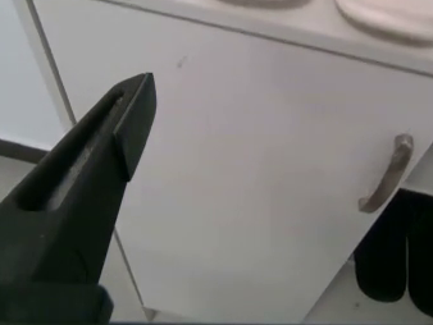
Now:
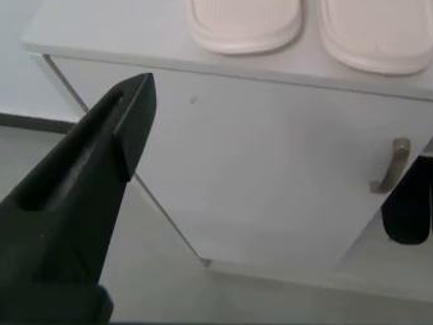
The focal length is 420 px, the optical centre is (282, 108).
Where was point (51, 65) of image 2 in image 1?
[28, 0]
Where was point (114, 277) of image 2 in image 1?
hidden
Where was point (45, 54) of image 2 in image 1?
out of view
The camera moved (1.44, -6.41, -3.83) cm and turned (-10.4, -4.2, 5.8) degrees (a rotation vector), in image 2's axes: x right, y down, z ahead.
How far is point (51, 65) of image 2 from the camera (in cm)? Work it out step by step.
Same point in image 1: (28, 0)
Lens distortion: small
Without the rotation = (28, 0) rotated by (10.4, 4.2, -5.8) degrees = (42, -53)
Disparity in y = -53 - 65 = -118 px
Pixels from centre = -53 - 108 = -161 px
Depth = (focal length * move down - pixels from centre * move ahead) / disparity = (420 * (-6.41) - (-161) * (-3.83)) / (-118) = (-2692.2 - 616.63) / (-118) = -3308.83 / (-118) = 28.0 cm
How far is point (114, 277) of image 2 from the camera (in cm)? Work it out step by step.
Same point in image 1: hidden, so can't triangulate
Depth: about 84.5 cm
